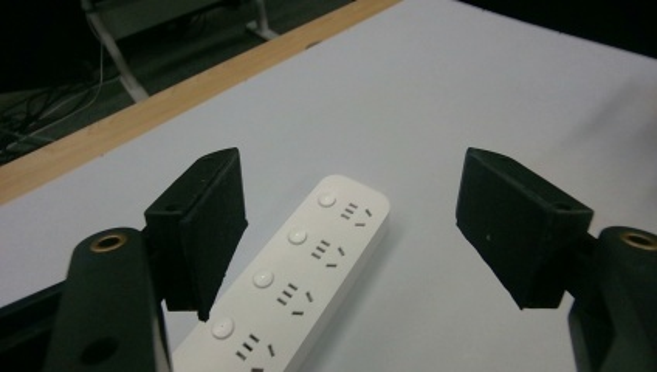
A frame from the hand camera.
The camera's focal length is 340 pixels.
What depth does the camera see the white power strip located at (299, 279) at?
Somewhere near 9.7 inches.
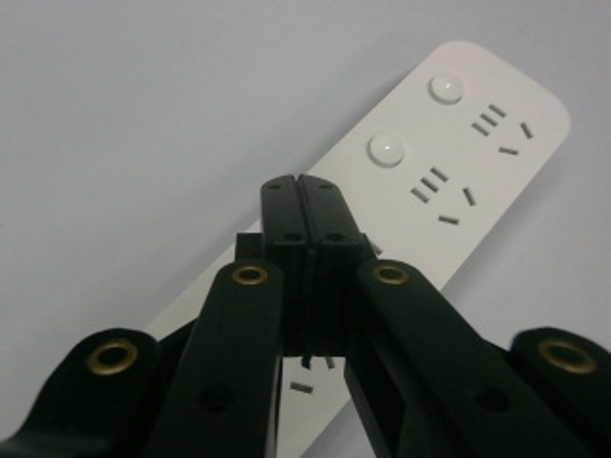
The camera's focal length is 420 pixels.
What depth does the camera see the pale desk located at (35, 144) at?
Somewhere near 7.8 inches.
